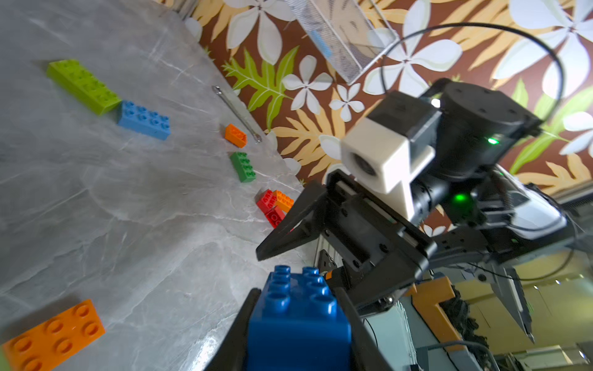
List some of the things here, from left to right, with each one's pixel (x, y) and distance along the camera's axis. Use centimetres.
- lime green toy brick: [71, 76], 25.6 cm
- orange toy brick: [233, 134], 47.4 cm
- green toy brick: [241, 164], 45.1 cm
- red toy brick: [267, 201], 46.1 cm

